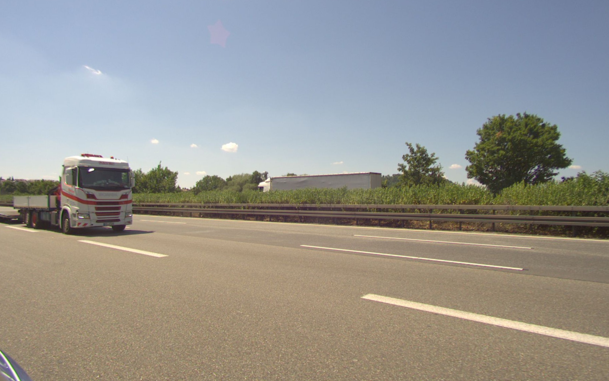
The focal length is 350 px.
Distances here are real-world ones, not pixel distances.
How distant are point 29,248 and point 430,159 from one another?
126 feet

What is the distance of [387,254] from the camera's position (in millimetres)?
9551

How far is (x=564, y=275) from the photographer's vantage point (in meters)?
7.05

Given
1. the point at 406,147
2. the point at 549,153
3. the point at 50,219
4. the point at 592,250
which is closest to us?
the point at 592,250

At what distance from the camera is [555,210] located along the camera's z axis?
45.7ft

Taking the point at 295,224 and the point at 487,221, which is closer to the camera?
the point at 487,221

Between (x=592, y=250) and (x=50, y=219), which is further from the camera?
(x=50, y=219)

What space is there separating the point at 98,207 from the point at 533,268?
17945 mm

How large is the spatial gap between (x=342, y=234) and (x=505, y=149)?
2471 centimetres

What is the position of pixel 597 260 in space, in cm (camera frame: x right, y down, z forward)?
(706, 165, 878)

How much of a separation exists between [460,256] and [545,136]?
30.9 m

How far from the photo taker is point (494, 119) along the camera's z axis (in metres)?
38.0

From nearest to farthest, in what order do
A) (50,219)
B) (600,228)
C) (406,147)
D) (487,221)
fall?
(600,228) < (487,221) < (50,219) < (406,147)

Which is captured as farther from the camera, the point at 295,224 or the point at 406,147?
the point at 406,147

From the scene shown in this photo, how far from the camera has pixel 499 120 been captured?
118 ft

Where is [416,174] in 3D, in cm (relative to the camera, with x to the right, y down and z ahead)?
(1339, -185, 4262)

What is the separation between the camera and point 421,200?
18536 millimetres

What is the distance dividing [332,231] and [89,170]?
40.6 ft

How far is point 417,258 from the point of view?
9.17 meters

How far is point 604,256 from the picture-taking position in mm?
9172

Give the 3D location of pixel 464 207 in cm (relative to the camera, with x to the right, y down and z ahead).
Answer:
(709, 74, 1594)

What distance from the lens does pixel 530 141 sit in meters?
31.8

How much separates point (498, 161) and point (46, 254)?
35691 mm
